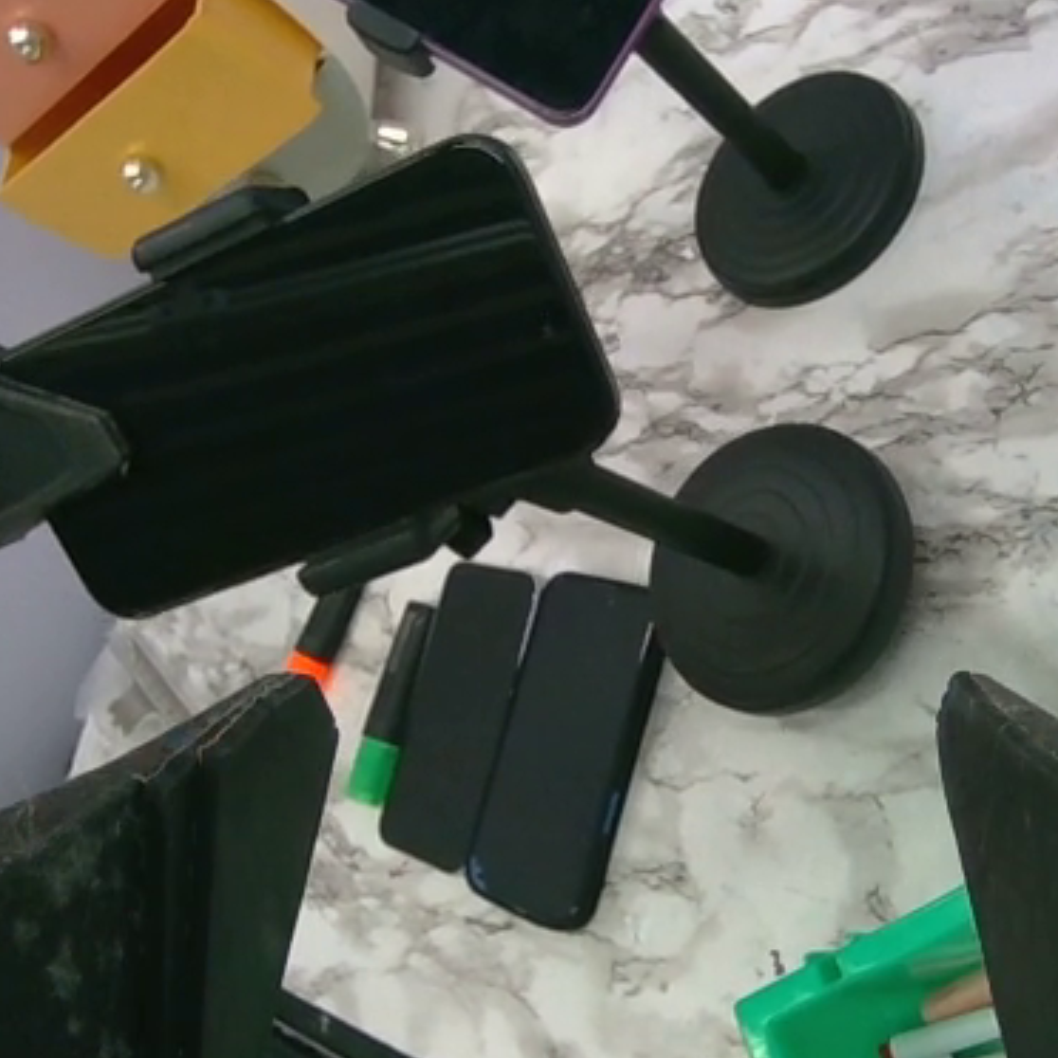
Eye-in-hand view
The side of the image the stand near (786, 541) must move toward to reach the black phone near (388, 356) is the left.
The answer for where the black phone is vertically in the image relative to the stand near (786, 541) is up.
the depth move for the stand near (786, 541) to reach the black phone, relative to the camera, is closer
